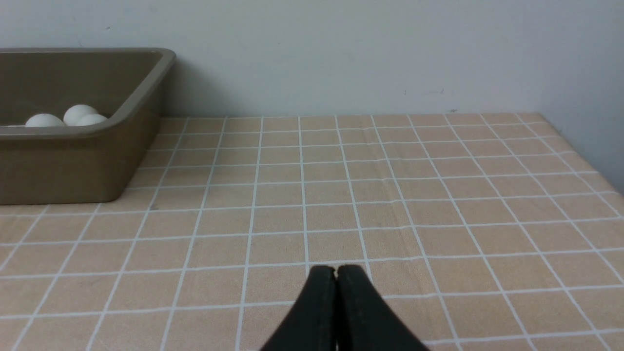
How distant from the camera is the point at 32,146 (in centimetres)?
35.7

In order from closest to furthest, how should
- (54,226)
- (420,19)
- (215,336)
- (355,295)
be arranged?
(355,295) → (215,336) → (54,226) → (420,19)

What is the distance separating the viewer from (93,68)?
20.32 inches

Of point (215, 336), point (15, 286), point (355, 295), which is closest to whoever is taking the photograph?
point (355, 295)

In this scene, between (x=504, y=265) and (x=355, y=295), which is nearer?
(x=355, y=295)

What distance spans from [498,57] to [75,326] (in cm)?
51.7

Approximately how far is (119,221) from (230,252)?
4.39 inches

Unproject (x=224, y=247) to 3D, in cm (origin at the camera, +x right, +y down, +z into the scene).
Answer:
(-8.0, 5.3, 36.5)

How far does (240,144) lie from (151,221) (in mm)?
155

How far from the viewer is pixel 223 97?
22.17 inches

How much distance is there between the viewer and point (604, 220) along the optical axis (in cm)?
39.9

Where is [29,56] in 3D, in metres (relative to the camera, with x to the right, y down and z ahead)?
(-0.333, -0.144, 0.505)

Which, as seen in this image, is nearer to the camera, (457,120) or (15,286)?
(15,286)

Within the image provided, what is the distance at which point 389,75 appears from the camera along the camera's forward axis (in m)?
0.552

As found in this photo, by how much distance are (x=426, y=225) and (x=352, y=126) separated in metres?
0.206

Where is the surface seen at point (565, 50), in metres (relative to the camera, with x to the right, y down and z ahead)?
(0.296, -0.161, 0.539)

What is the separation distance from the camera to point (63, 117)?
0.539 metres

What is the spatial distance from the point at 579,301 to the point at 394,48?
34.0cm

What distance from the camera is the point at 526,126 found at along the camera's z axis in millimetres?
556

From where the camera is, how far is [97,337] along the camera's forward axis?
0.292m

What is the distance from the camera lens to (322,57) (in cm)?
53.6

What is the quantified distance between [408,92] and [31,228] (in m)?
0.433

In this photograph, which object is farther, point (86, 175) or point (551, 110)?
point (551, 110)
